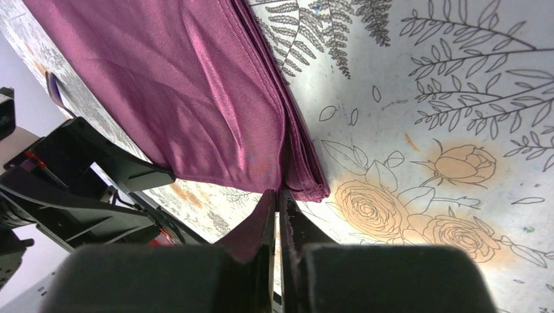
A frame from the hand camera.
Question: I need to know which of the spot at (26, 211) and the spot at (445, 124) is farther from the camera.
Answer: The spot at (26, 211)

Question: Estimate, in the real 3D scene, the distance from the spot at (42, 185) to the spot at (445, 124).
Answer: About 30.6 cm

Question: nearer the camera? the spot at (532, 184) or the spot at (42, 185)
Answer: The spot at (532, 184)

Question: How far does the camera sit from the spot at (24, 193)?
Answer: About 23.1 cm

